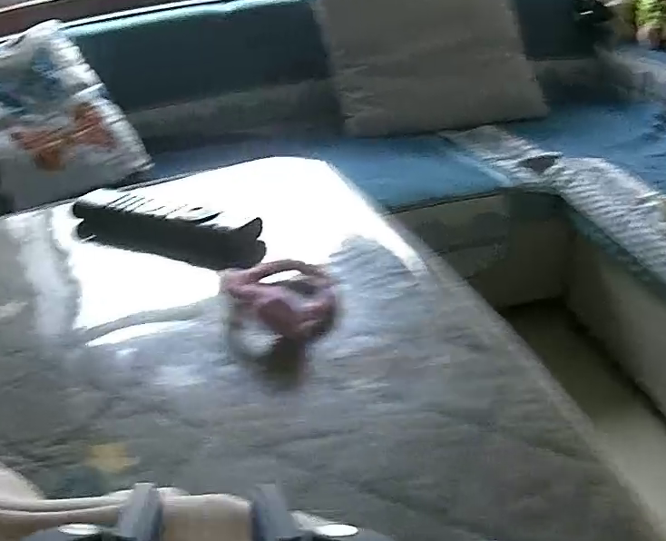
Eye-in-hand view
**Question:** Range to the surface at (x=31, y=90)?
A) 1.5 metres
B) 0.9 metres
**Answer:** A

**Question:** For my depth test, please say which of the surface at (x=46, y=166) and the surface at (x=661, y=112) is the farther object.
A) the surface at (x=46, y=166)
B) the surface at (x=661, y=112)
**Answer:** B

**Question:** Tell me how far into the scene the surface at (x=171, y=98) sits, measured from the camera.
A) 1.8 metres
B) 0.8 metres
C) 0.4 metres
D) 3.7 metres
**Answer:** A

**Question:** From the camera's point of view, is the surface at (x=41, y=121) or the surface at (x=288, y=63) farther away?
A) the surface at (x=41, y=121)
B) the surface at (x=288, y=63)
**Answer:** B

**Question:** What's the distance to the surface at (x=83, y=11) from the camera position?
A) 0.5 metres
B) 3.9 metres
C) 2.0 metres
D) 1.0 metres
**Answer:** C

